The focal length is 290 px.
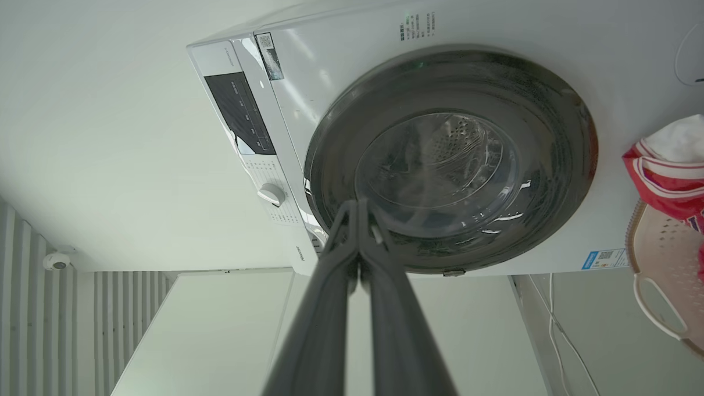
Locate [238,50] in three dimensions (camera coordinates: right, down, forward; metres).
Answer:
(-0.168, -0.218, 0.417)

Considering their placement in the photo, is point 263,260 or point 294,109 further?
point 263,260

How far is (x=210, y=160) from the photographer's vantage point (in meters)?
1.28

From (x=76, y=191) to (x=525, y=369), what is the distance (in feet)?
7.57

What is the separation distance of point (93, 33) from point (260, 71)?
3.274 ft

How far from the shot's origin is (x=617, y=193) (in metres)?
0.51

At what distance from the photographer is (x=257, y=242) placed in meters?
1.63

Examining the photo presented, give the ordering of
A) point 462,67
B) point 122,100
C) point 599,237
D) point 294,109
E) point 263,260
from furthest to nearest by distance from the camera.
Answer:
point 263,260 > point 122,100 > point 599,237 > point 294,109 > point 462,67

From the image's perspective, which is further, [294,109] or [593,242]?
[593,242]

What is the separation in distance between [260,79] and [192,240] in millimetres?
1517

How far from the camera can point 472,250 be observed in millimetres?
616

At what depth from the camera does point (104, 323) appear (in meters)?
2.09

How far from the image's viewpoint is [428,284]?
1.51 m

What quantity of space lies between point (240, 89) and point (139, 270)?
6.748 ft

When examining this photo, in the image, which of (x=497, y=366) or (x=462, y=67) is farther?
(x=497, y=366)

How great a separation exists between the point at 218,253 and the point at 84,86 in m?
1.03

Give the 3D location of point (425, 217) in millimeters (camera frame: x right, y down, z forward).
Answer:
(163, 44, 642)

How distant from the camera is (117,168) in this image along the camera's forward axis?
1351 millimetres

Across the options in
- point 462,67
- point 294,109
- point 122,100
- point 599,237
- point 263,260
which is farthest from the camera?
point 263,260

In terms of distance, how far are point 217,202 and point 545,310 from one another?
1.61 m

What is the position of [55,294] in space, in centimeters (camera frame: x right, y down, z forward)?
(-197.0, 64.3, 183.9)

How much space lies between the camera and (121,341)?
2156mm

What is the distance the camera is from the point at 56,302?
183.8 centimetres
